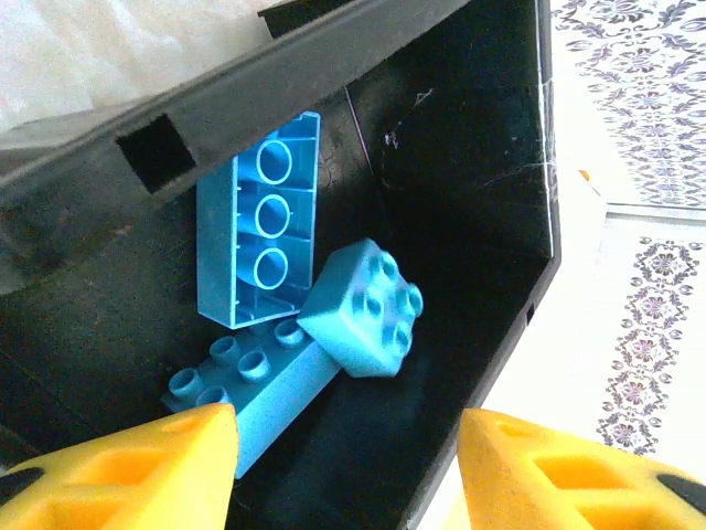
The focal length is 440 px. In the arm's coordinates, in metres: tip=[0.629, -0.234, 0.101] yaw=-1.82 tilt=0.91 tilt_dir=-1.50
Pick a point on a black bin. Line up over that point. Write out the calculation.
Black bin: pixel (485, 166)
Where the gripper would land: (177, 346)
Offset right in the picture ~ 0.092 m
Offset up in the picture ~ 0.057 m
Picture right, in the arm's axes = (cos(yaw), sin(yaw)) = (cos(-1.82), sin(-1.82)) = (-0.247, -0.969)
Picture up, in the arm's axes = (-sin(yaw), cos(yaw)) = (0.969, -0.247)
Move = offset right * picture right + offset up * picture up = 0.092 * (-0.247, -0.969) + 0.057 * (0.969, -0.247) = (0.033, -0.103) m
Target = tip + move = (0.629, -0.234) + (0.033, -0.103) = (0.662, -0.337) m
Distance to move = sqrt(0.033**2 + (-0.103)**2) = 0.108 m
Lined up to begin with (within 0.02 m)? 0.108 >= 0.02, so no
